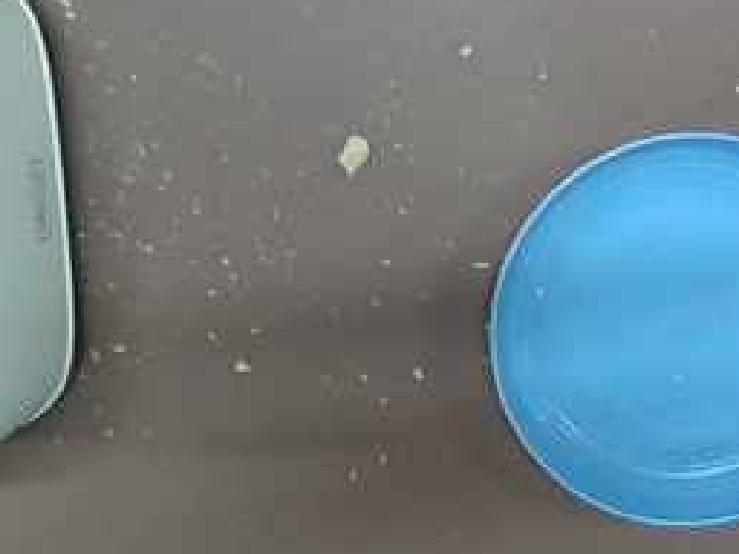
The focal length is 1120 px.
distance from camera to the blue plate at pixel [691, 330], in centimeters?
55 cm
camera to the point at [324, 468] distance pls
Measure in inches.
23 in
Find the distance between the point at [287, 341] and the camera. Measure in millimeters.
580 mm
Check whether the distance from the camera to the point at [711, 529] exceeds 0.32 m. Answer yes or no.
yes
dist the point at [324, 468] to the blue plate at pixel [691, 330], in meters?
0.20 m
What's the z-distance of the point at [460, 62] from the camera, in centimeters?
54 cm
